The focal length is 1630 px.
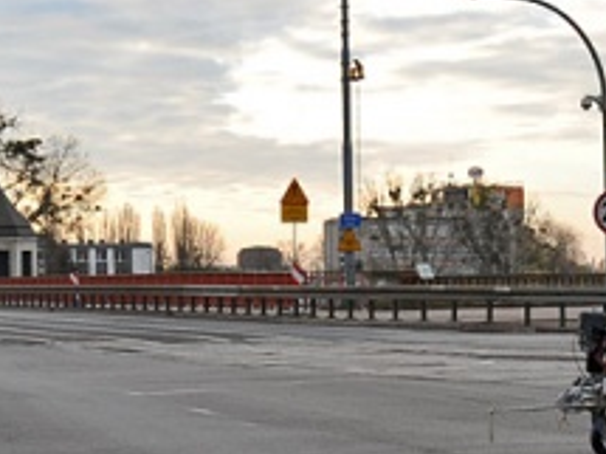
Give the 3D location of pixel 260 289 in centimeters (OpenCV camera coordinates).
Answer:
(-111, 165, 4386)

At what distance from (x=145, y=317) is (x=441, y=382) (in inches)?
1211

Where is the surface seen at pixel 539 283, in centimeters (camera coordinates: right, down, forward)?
(878, 211, 6019)

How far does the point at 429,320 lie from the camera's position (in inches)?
1619

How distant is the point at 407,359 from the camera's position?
2146 centimetres

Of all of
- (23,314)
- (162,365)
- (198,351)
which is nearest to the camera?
(162,365)

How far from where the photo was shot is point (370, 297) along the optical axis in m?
38.8

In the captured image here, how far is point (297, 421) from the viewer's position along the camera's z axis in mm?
11981

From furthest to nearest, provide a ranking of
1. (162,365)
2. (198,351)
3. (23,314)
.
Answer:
(23,314) > (198,351) > (162,365)

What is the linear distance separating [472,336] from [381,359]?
340 inches

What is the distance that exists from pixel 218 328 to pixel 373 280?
28.2 m

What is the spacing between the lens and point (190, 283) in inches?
1987

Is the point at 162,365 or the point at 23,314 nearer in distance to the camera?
the point at 162,365

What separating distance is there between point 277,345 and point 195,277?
26.6 metres

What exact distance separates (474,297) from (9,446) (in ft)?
81.1

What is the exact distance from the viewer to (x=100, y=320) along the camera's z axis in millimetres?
44029

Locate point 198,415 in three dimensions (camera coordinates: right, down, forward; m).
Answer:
(-0.80, 1.46, 12.84)

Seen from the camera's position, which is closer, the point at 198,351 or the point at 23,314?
the point at 198,351

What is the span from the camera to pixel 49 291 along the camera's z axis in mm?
59509

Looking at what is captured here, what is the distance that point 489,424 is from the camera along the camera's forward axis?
35.5ft

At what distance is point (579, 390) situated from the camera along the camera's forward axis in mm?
8958

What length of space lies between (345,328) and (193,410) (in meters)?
21.3
